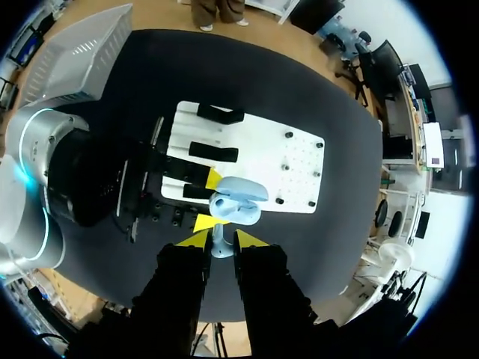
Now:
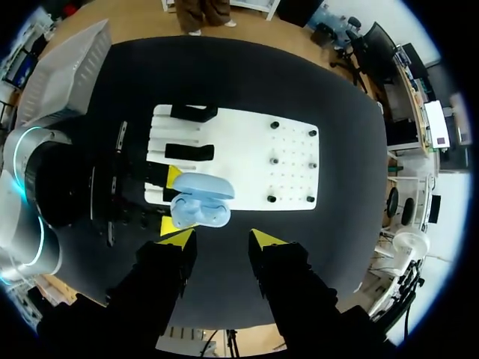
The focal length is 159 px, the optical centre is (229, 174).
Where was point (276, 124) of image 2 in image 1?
[290, 134]
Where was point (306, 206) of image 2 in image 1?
[307, 209]
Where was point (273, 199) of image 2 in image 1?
[281, 201]
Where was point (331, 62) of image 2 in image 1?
[337, 72]
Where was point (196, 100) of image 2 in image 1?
[217, 101]
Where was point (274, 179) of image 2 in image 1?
[283, 184]
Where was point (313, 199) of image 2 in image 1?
[314, 204]
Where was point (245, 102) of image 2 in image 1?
[264, 109]
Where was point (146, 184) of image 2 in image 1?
[165, 178]
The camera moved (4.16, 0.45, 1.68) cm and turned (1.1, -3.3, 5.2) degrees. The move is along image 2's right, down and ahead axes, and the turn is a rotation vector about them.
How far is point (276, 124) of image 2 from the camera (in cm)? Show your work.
Match in image 1: (290, 134)
Lens distortion: too large to triangulate
Estimated depth ≈ 24.2 cm
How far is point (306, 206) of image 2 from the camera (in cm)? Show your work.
Match in image 1: (307, 209)
Lens distortion: too large to triangulate
Estimated depth ≈ 26.1 cm
